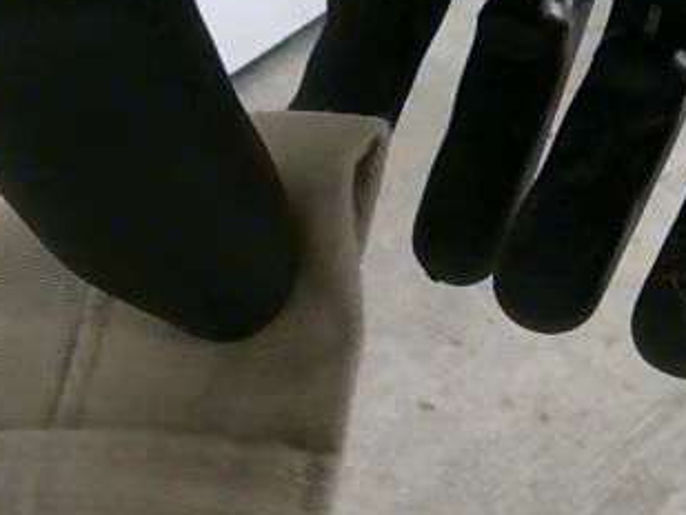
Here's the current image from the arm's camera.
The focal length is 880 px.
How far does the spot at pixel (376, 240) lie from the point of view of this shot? 78 centimeters.
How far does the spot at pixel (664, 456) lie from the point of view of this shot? 60 centimeters.
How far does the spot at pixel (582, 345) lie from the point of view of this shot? 67 centimeters.
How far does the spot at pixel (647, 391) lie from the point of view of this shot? 63 centimeters.
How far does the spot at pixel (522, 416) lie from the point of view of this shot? 65 centimeters.
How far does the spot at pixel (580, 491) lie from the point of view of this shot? 60 centimeters.
